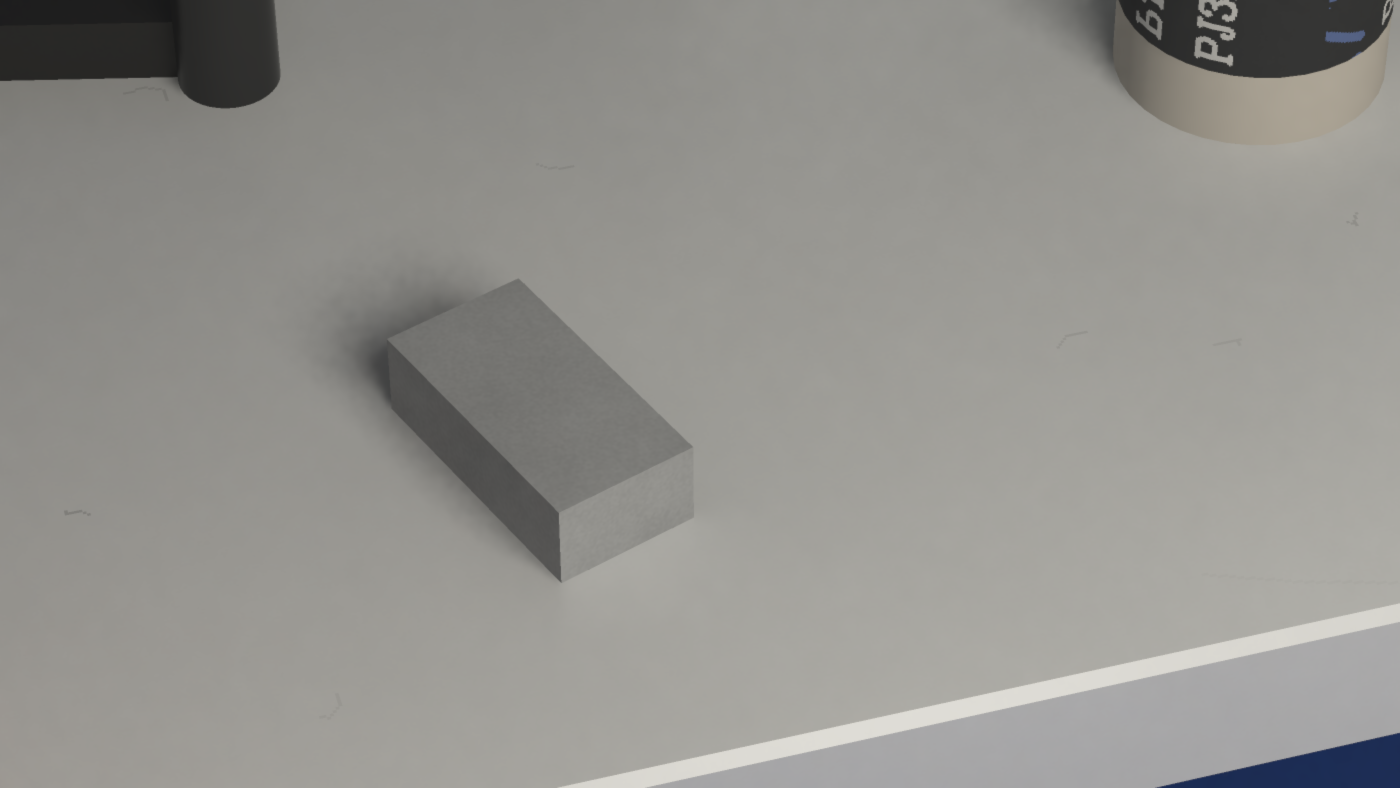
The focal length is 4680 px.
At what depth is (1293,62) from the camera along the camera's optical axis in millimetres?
800

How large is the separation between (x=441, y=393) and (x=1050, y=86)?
0.142 m

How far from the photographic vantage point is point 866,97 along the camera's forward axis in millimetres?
822

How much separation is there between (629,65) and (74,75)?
0.322ft

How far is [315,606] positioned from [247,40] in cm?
12.7

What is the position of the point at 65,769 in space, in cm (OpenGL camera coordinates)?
(-9.6, -5.7, -70.5)

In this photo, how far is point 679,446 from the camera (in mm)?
734

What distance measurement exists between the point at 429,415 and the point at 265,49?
3.83 inches

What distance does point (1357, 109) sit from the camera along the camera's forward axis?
2.678 feet

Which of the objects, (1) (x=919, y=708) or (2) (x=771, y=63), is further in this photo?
(2) (x=771, y=63)

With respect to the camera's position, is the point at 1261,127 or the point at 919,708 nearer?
the point at 919,708

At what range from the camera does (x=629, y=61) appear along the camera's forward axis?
2.724ft

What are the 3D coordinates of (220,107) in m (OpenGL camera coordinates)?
(-0.084, 0.050, -0.821)

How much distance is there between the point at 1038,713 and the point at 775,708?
0.134 ft

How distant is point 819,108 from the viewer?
2.691ft

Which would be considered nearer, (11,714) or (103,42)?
(11,714)

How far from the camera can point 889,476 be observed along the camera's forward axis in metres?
0.751

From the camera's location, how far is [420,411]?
75.4 centimetres

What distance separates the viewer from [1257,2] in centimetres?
79.1

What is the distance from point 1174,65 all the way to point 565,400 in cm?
13.5

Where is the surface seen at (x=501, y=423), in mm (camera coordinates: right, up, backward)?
(-31, -5, -738)
